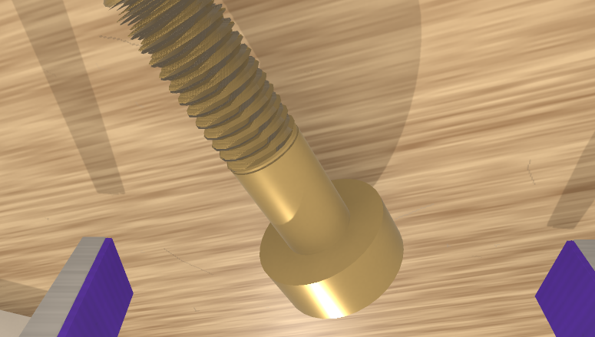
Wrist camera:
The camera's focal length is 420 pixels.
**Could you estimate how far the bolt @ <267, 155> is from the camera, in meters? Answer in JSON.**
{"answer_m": 0.074}

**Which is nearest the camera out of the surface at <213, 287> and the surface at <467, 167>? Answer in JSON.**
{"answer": "surface at <467, 167>"}

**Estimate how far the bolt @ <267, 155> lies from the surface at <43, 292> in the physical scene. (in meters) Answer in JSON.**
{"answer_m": 0.108}

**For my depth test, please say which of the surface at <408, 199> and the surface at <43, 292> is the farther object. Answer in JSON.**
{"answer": "surface at <43, 292>"}

